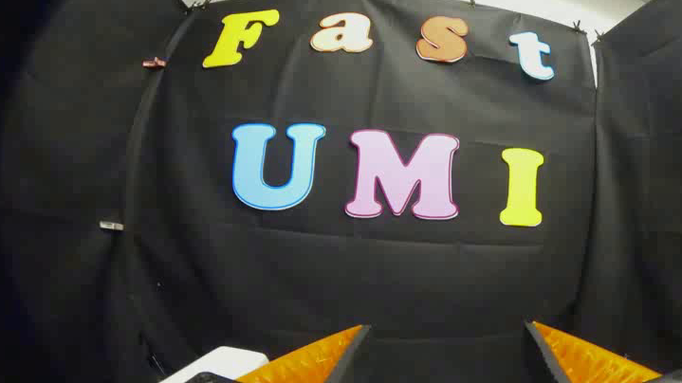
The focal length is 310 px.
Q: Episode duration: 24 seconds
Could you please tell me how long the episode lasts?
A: The episode lasts 24 seconds.
Q: I'm wondering how far the spot at (x=426, y=290) is from the spot at pixel (x=584, y=299).
A: about 0.610 m
Q: The spot at pixel (x=531, y=90) — depth?
A: about 0.970 m
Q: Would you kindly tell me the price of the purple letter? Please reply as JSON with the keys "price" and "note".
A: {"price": null, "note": "The price can't be told from the photo."}
Q: At what distance from the camera does the spot at (x=426, y=290) appear?
A: about 0.862 m
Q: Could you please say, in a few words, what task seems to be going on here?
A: No clear task; the gripper faces a lettered backdrop
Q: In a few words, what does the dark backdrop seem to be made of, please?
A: Black cloth or fabric
Q: Can you tell how far the spot at pixel (x=424, y=161) is from the camera?
A: about 0.937 m
